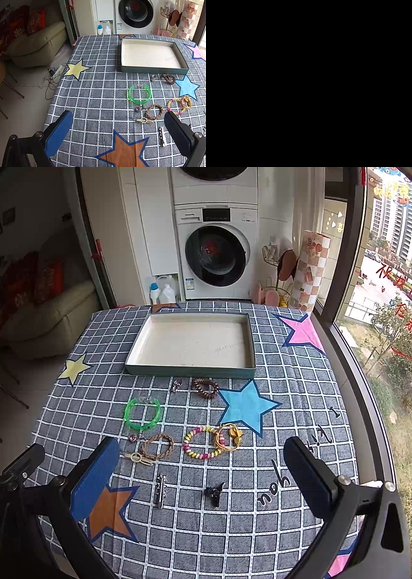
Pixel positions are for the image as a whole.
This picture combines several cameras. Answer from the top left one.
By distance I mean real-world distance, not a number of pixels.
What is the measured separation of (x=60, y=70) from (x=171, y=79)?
1237mm

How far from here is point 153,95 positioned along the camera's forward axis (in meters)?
0.34

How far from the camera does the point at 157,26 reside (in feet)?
4.43

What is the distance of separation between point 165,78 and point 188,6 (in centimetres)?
104.4

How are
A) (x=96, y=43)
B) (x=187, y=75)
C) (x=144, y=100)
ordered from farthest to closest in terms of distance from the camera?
1. (x=96, y=43)
2. (x=187, y=75)
3. (x=144, y=100)

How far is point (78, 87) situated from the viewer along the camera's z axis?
413mm

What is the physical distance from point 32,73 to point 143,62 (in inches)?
60.42

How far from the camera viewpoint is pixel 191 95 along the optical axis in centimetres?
31.1

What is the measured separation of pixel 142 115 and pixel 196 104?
218mm

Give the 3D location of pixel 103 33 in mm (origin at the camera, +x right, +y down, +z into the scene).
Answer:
(-8, -708, 1412)

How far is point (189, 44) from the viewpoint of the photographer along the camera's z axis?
0.49 meters

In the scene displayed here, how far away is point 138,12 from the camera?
1.14 metres

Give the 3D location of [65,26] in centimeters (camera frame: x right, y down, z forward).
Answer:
(-52.6, -75.5, 127.4)

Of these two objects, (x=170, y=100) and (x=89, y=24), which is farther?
(x=89, y=24)

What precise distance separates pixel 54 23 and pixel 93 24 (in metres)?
0.53

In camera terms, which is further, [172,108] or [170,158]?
[172,108]

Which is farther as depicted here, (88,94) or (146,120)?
(88,94)

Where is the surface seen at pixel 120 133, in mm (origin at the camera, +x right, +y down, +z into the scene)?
(48, 147, 288)

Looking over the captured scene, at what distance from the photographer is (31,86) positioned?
3.983ft

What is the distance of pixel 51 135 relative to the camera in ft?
0.24

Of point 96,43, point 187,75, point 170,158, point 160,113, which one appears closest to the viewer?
point 170,158

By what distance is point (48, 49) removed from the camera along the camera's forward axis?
42.19 inches

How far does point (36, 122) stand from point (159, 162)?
112.0 centimetres
